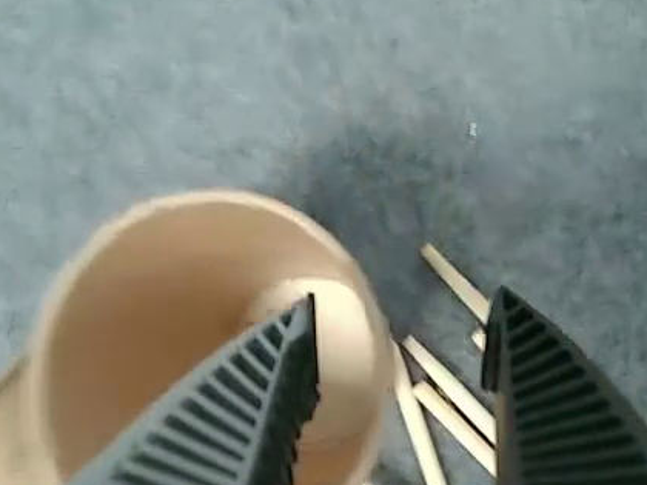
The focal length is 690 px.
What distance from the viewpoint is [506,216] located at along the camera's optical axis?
22.1 cm

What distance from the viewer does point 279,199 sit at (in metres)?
0.232

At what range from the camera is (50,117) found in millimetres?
248

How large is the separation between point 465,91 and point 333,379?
10.4 cm

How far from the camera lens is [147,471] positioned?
0.090 m

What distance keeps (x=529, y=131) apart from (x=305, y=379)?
0.456ft

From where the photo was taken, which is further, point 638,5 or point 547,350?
point 638,5

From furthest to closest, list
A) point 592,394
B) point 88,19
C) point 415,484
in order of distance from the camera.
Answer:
1. point 88,19
2. point 415,484
3. point 592,394

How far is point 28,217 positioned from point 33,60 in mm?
56

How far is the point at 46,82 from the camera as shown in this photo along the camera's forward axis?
251 mm

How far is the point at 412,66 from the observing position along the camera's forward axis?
0.233 metres

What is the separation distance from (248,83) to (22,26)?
84mm

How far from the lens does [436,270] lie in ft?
0.719

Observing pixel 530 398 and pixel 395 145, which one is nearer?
pixel 530 398

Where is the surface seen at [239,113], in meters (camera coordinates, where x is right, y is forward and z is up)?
(-0.028, 0.239, 0.044)

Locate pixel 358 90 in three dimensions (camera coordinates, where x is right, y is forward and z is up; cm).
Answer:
(1.2, 23.4, 5.2)

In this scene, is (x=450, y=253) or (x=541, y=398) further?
(x=450, y=253)

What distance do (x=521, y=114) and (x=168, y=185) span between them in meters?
0.120

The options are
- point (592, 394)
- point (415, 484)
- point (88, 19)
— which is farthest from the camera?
point (88, 19)

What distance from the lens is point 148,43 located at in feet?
0.815

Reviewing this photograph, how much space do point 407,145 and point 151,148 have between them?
0.283 feet

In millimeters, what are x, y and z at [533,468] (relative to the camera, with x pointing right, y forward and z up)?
(27, 88, -29)

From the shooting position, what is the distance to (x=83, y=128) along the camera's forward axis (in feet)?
0.807
